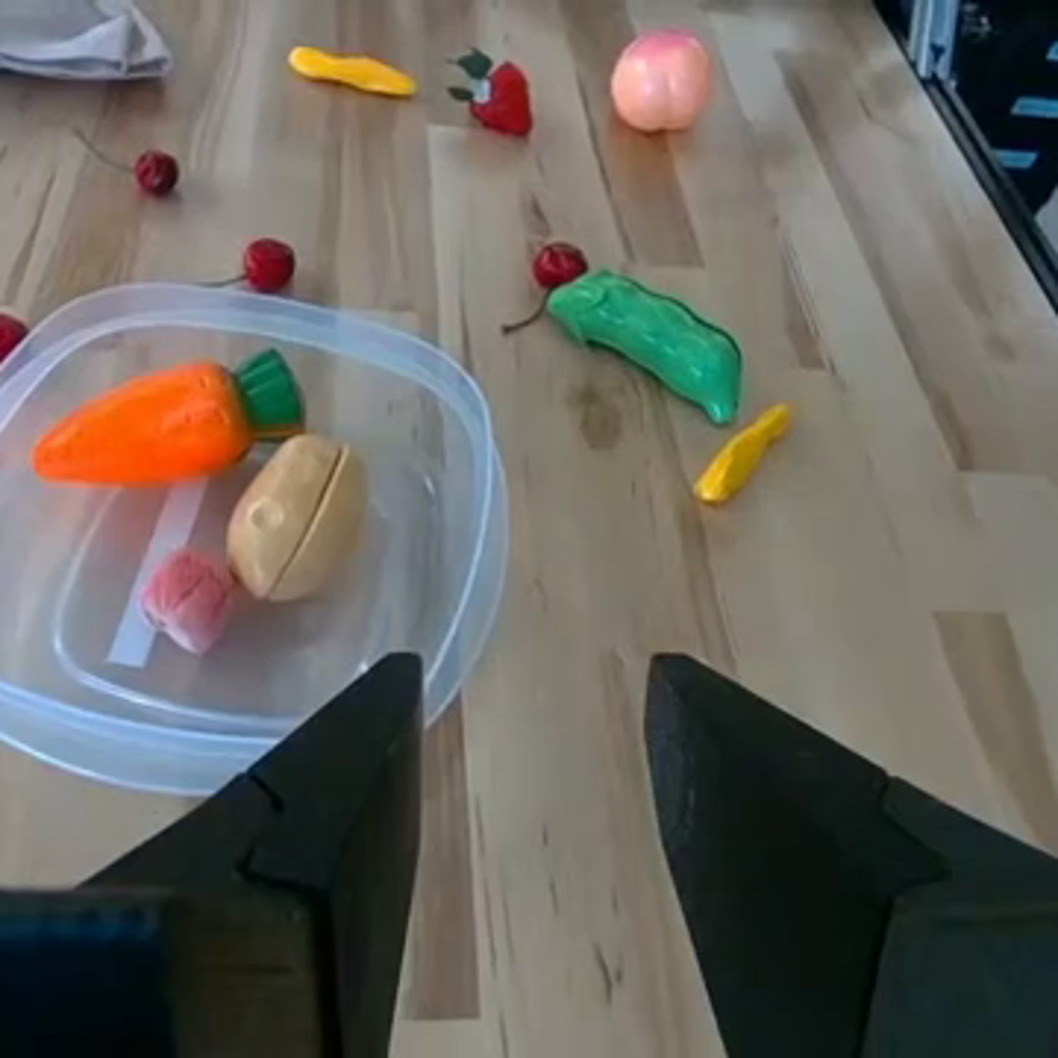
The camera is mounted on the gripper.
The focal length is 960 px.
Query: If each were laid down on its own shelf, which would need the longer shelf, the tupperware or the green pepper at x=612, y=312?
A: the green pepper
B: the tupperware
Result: B
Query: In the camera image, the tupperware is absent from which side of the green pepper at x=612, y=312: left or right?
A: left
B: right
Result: B
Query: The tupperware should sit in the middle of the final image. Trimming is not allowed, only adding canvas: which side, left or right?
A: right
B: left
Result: B
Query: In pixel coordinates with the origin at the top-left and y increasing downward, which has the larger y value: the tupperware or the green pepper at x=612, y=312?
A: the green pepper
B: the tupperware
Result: B
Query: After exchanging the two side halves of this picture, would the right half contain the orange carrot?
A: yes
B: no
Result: A
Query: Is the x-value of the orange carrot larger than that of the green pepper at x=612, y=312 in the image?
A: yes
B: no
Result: B
